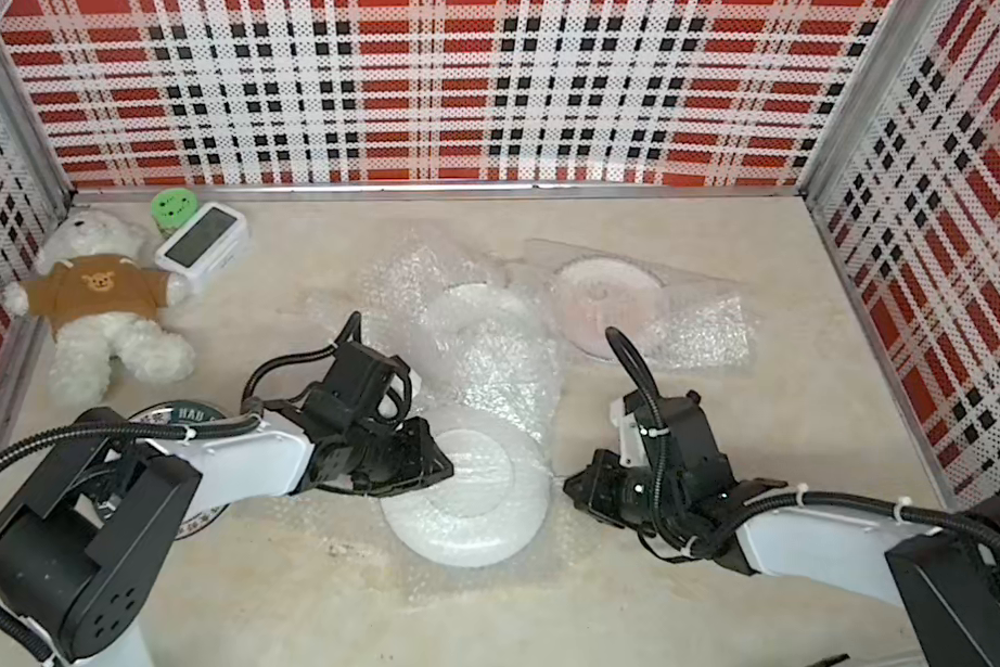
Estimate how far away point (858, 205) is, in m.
1.177
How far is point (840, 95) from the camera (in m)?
1.143
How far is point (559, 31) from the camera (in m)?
1.082
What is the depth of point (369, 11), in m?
1.048
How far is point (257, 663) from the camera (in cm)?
80.9
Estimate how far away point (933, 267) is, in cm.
101.0
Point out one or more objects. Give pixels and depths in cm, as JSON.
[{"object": "beige teddy bear", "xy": [107, 303], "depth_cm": 102.4}, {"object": "white green small device", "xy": [193, 253], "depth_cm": 110.0}]
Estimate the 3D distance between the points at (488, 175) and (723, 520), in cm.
72.7
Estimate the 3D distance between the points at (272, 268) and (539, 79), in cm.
47.2
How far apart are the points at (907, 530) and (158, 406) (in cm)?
77.4
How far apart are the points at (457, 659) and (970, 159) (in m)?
0.819
